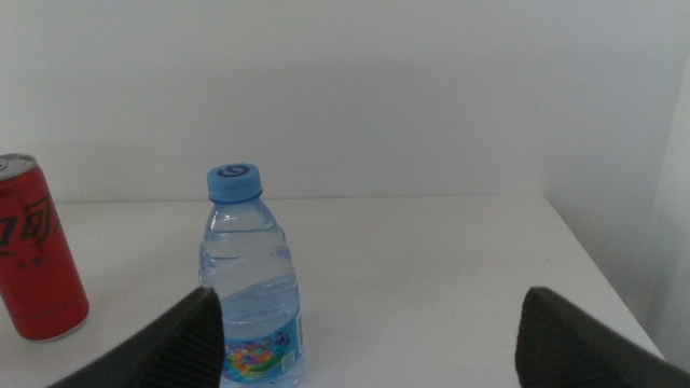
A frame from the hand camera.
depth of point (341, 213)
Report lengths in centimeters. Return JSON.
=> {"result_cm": 61.5}
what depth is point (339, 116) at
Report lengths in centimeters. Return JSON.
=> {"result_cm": 61.9}
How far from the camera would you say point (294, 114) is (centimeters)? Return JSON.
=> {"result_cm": 61.9}
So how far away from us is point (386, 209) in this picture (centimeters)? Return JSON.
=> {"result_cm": 62.1}
